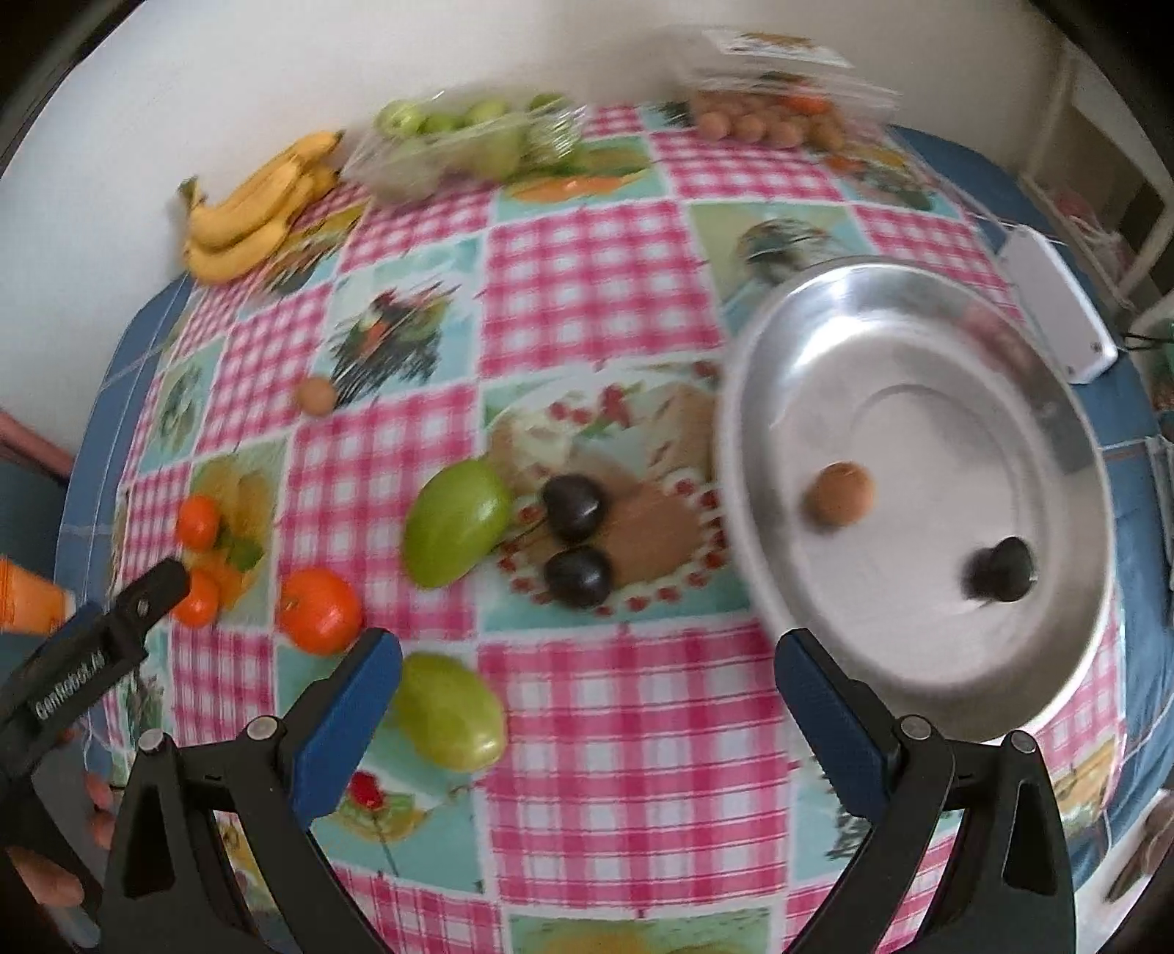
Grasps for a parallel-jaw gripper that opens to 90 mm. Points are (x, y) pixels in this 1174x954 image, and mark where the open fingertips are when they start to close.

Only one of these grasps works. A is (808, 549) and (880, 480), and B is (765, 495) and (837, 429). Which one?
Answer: A

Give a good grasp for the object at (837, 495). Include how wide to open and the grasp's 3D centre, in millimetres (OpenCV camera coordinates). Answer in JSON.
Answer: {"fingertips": [[788, 502], [880, 499]], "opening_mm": 44, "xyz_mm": [103, -2, 164]}

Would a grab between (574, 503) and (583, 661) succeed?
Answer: Yes

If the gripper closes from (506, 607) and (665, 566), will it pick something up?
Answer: Yes

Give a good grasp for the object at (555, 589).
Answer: [[574, 526], [591, 637]]

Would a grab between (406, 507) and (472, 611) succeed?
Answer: Yes

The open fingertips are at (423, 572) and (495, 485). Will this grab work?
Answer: No

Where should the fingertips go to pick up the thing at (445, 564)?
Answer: [[401, 599], [519, 458]]

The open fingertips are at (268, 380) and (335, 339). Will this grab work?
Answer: No

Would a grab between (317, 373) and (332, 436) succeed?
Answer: Yes

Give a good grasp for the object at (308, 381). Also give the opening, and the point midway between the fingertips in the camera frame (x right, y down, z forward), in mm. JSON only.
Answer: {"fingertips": [[296, 413], [354, 388]], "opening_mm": 45, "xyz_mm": [-149, -59, 223]}

